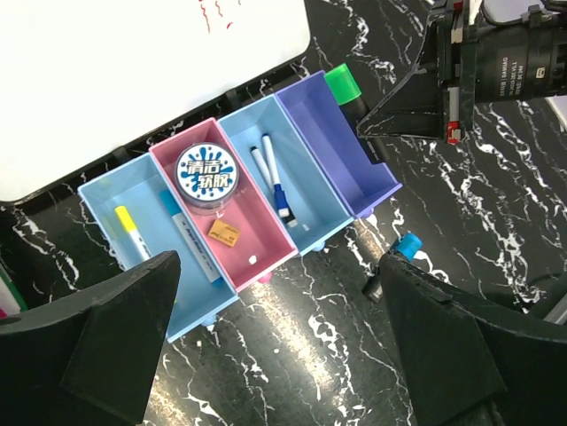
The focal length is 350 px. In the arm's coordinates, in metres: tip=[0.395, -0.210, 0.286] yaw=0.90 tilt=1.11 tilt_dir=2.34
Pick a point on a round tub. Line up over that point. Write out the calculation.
Round tub: at (206, 171)
Going straight down, the gripper lands at: (228, 279)
Gap right in the picture ≈ -0.028 m
Gap up in the picture ≈ 0.106 m
Picture right, in the arm's axes = (cos(yaw), sin(yaw)) = (cos(0.90), sin(0.90)) = (0.622, 0.783)
Picture up, in the arm's axes = (-sin(yaw), cos(yaw)) = (-0.783, 0.622)
Move = gap right * picture right + gap up * picture up = -0.028 * (0.622, 0.783) + 0.106 * (-0.783, 0.622) = (-0.100, 0.044) m
New position = tip + move = (0.395, -0.210) + (-0.100, 0.044) = (0.295, -0.166) m
Length of the move = sqrt((-0.100)^2 + 0.044^2) = 0.109 m
Lined up before the move (within 0.02 m)? 0.109 >= 0.02, so no
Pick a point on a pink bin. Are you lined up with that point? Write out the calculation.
Pink bin: at (267, 232)
Going straight down, the gripper lands at: (228, 279)
Gap right in the picture ≈ 0.048 m
Gap up in the picture ≈ 0.057 m
Picture right, in the arm's axes = (cos(yaw), sin(yaw)) = (cos(0.90), sin(0.90)) = (0.622, 0.783)
Picture up, in the arm's axes = (-sin(yaw), cos(yaw)) = (-0.783, 0.622)
Move = gap right * picture right + gap up * picture up = 0.048 * (0.622, 0.783) + 0.057 * (-0.783, 0.622) = (-0.015, 0.073) m
New position = tip + move = (0.395, -0.210) + (-0.015, 0.073) = (0.380, -0.137) m
Length of the move = sqrt((-0.015)^2 + 0.073^2) = 0.075 m
Lined up (within 0.02 m)? 0.075 >= 0.02, so no
